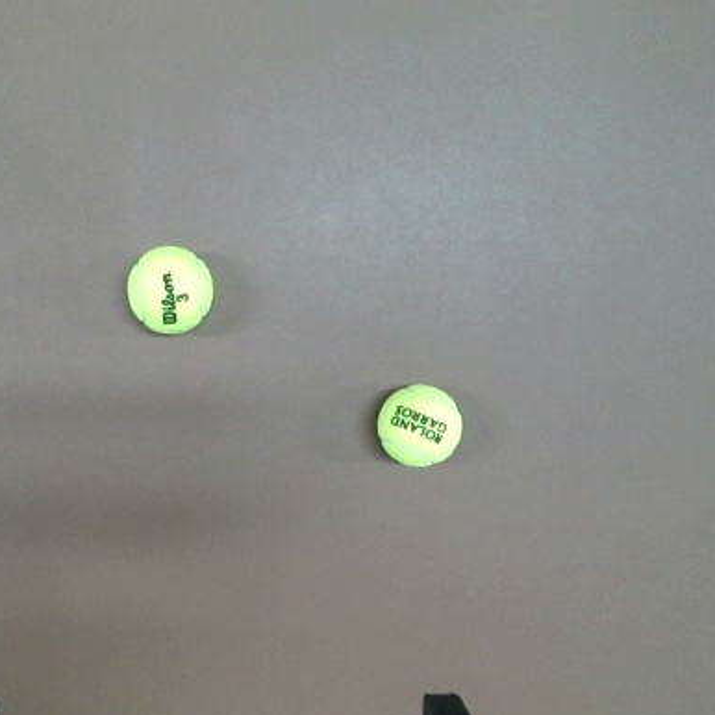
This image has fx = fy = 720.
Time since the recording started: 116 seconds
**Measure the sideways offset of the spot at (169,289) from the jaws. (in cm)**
5.5 cm left

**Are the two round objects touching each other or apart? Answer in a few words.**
They are apart.

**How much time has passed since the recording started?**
116 seconds have passed since the recording started.

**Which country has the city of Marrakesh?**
Morocco

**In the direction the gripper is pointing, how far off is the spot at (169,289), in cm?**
40.5 cm

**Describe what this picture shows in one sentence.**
Two yellow-green tennis balls, one printed with "Wilson 3" and the other with "Roland Garros", sit on a plain grey surface, with a small dark object at the bottom edge.

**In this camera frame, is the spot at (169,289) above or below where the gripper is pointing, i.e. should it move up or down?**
Up

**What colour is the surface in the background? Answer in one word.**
Grey

